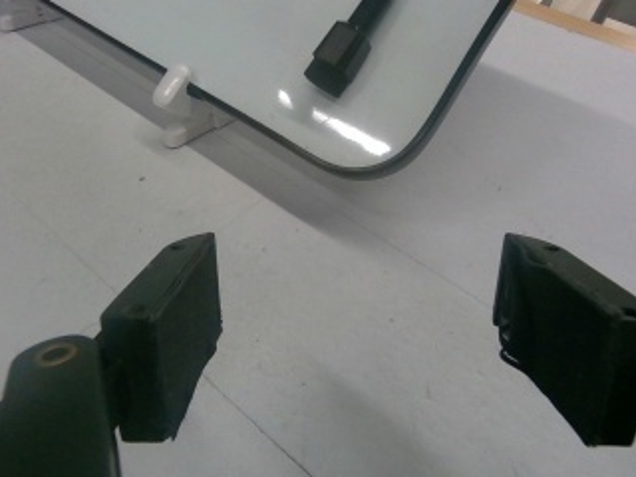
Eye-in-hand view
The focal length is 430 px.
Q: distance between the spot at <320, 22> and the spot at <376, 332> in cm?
13
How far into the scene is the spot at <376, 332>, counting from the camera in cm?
16
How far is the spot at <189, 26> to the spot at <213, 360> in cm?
16
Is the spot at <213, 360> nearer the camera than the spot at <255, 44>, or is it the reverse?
spot at <213, 360>
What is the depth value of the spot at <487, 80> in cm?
29
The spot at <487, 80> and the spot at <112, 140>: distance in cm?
24
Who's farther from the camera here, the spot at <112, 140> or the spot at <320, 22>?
spot at <112, 140>
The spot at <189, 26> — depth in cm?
21
